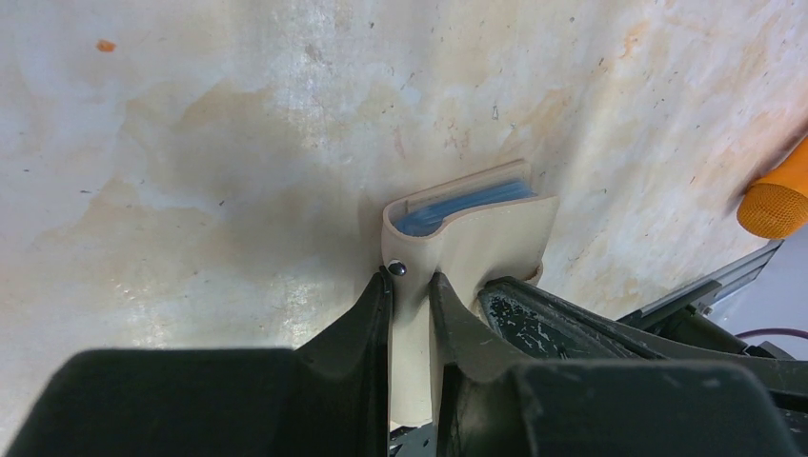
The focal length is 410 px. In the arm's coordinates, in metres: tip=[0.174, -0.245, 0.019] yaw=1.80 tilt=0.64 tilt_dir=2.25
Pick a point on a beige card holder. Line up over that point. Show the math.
Beige card holder: pixel (486, 245)
Where the gripper would land: (410, 282)
Offset right in the picture ≈ 0.030 m
Offset up in the picture ≈ 0.008 m
Picture right, in the arm's axes = (cos(yaw), sin(yaw)) = (cos(1.80), sin(1.80)) = (-0.227, 0.974)
Picture up, in the arm's axes = (-sin(yaw), cos(yaw)) = (-0.974, -0.227)
Move = offset right × picture right + offset up × picture up = 0.030 × (-0.227, 0.974) + 0.008 × (-0.974, -0.227) = (-0.015, 0.027) m
Goal = tip + move = (0.174, -0.245) + (-0.015, 0.027) = (0.159, -0.218) m
Length of the move = √((-0.015)² + 0.027²) = 0.031 m
Lined up before the move (within 0.02 m)? 0.031 ≥ 0.02, so no
